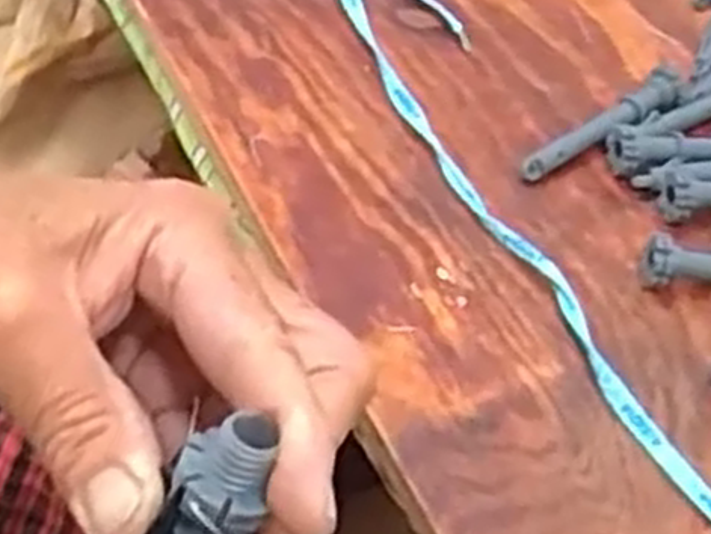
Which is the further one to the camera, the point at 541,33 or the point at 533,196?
the point at 541,33

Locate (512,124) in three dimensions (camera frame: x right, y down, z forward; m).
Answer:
(0.070, -0.063, 0.518)

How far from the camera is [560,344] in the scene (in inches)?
17.23

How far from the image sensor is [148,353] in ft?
1.04

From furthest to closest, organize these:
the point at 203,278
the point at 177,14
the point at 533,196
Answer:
the point at 177,14
the point at 533,196
the point at 203,278

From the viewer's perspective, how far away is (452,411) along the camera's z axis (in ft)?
1.36

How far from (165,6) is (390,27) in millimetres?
103

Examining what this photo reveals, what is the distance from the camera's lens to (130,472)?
26.5 cm

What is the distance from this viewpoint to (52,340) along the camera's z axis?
0.889 feet

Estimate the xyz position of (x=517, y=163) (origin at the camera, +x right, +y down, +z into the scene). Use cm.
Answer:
(6.9, -4.4, 49.8)

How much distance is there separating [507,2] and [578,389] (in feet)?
0.80

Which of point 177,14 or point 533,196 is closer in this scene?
point 533,196

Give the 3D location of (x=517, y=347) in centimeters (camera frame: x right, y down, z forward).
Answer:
(6.0, 3.0, 43.5)

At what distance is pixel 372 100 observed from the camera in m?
0.52

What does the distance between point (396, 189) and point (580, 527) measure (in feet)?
0.54

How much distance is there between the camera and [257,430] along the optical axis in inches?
10.04

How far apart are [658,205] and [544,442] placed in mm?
134

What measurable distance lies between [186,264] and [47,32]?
631 mm

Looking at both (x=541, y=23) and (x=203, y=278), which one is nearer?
(x=203, y=278)

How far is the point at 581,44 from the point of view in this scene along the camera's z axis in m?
0.57

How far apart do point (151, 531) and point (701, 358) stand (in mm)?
250

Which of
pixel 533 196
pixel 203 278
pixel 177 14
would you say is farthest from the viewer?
pixel 177 14

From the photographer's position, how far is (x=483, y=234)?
47.0 centimetres
